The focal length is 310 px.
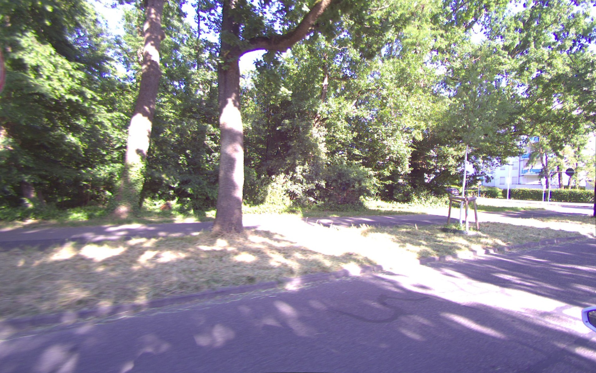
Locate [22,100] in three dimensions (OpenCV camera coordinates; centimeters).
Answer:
(-747, -228, 821)

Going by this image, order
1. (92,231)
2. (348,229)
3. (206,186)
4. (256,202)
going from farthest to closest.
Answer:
(256,202) → (206,186) → (348,229) → (92,231)

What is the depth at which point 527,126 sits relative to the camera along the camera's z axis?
23.7 metres

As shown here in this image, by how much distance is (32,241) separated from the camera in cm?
590

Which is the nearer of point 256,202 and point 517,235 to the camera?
point 517,235

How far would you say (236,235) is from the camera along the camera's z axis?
23.1 ft

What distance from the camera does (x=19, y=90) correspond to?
8173 mm

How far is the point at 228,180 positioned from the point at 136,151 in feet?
17.5

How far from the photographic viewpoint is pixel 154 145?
40.6 ft

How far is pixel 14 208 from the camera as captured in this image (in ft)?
30.4

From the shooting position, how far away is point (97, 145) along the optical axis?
1283cm

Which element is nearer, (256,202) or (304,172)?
(256,202)

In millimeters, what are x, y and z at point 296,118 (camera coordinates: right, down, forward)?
(-191, -3497, 15806)

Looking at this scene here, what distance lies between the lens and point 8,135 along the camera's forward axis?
8.74m

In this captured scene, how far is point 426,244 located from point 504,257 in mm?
1635

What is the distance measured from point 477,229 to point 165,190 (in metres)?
11.7

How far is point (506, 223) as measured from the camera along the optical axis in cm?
1163

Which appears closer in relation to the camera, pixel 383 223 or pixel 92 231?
pixel 92 231

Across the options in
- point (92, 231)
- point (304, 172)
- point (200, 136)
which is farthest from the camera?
point (200, 136)

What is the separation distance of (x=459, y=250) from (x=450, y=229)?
179 cm

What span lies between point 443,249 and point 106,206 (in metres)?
10.6

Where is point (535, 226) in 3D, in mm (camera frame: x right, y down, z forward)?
(8607, 1310, 11197)

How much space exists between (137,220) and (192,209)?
4.04 metres
